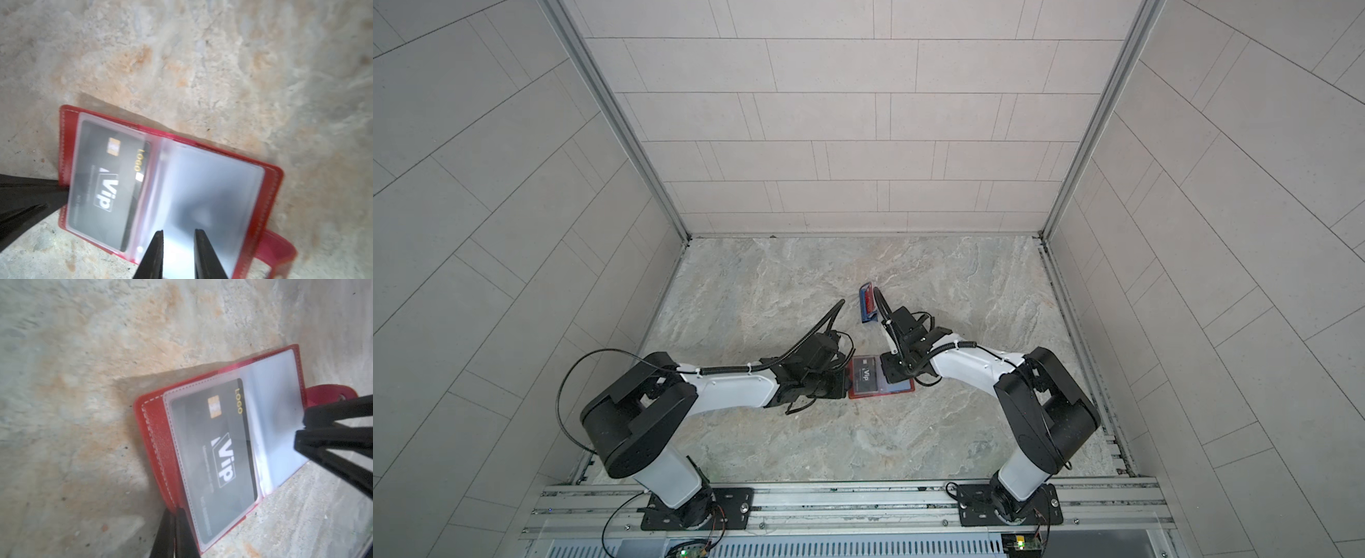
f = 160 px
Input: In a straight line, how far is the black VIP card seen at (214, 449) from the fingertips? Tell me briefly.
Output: 44 millimetres.
